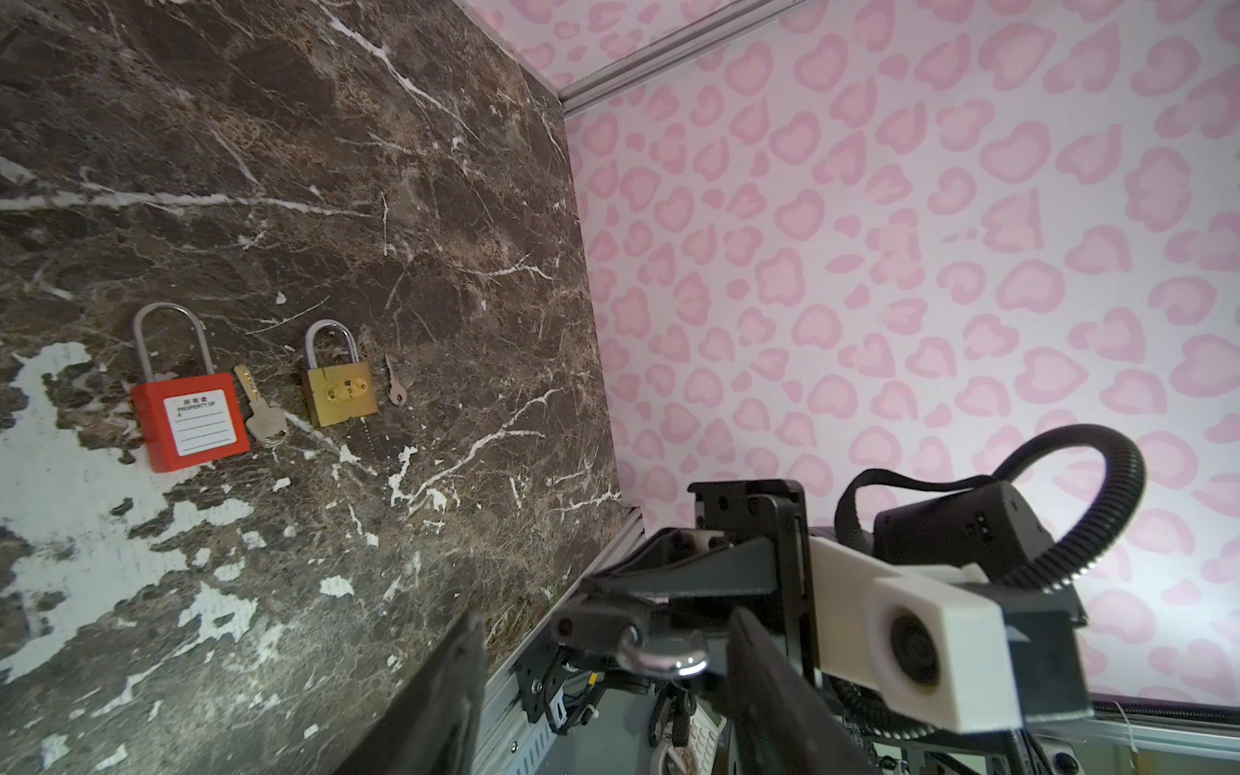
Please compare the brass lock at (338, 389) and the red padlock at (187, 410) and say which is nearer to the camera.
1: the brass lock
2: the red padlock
2
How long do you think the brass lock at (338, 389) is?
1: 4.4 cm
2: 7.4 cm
2
